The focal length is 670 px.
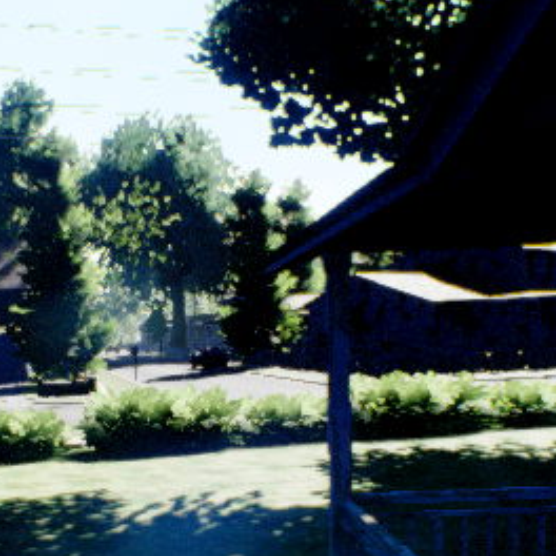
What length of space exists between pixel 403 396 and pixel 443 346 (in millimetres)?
30943

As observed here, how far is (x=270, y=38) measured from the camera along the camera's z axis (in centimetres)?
1545

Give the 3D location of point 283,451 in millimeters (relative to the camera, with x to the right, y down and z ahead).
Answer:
(139, 4138, 15892)

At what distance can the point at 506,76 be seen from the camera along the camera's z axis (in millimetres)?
2539

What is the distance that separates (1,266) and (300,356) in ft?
80.4

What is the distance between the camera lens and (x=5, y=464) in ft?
47.5

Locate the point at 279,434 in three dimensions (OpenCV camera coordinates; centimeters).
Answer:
(4, 407, 1737)

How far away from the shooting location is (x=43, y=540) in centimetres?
877

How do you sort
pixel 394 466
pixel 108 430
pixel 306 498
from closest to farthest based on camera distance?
1. pixel 306 498
2. pixel 394 466
3. pixel 108 430

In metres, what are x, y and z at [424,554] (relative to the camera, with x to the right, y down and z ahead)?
(1.84, 3.48, 8.46)

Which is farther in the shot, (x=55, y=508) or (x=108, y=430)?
(x=108, y=430)

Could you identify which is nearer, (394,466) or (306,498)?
(306,498)

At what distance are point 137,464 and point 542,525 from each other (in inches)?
372

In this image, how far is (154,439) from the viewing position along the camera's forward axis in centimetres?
1633

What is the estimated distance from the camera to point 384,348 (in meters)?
48.8

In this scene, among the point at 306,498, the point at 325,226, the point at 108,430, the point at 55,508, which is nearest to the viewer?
the point at 325,226

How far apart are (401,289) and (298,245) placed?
140 ft

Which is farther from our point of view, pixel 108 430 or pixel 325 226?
pixel 108 430

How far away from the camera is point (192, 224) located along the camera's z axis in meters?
81.8

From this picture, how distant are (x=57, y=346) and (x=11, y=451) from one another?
25.8 m

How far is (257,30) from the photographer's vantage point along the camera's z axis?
14232 mm

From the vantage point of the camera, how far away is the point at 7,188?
5964 centimetres

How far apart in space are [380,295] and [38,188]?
79.2ft
